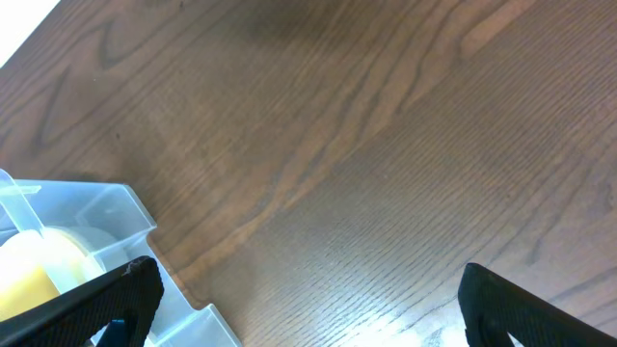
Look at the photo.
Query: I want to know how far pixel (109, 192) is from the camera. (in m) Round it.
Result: That's 0.34 m.
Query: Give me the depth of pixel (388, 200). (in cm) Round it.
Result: Estimated at 30 cm.
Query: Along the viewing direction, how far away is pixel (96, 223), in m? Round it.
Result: About 0.35 m.
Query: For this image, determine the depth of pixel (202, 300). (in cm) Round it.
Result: The camera is 34 cm from pixel (202, 300).
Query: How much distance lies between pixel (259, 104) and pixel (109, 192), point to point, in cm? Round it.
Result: The distance is about 19 cm.
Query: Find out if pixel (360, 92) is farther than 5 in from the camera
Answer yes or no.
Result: yes
